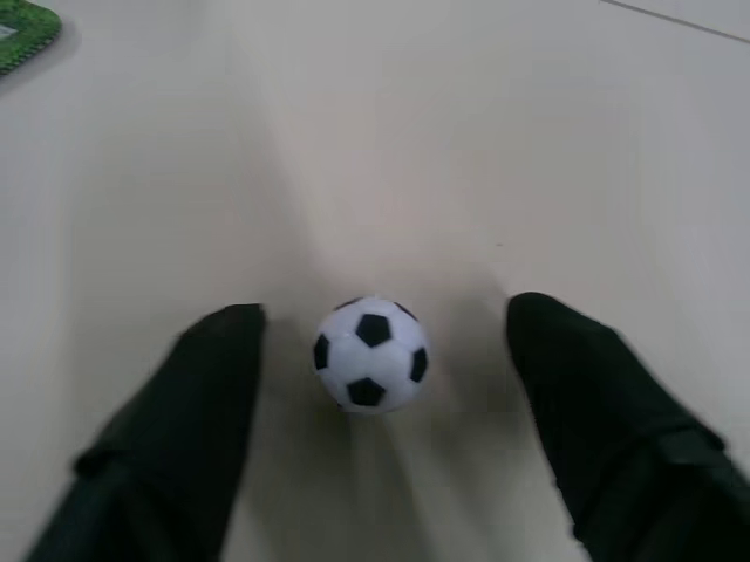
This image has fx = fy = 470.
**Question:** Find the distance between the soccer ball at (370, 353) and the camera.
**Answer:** Depth: 8.1 cm.

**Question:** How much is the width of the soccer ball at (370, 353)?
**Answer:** The soccer ball at (370, 353): about 2.1 cm.

